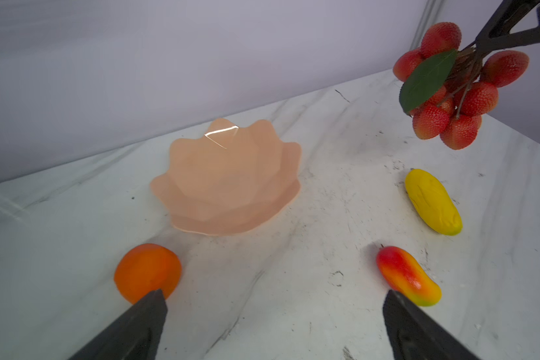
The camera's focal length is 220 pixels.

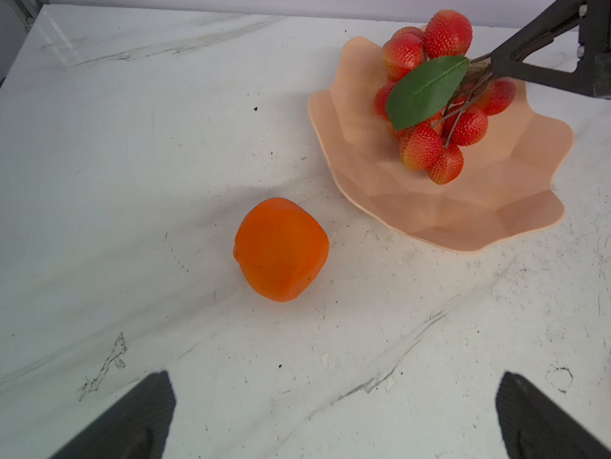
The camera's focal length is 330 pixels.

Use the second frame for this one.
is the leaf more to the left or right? Right
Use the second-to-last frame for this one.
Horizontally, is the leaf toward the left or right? Right
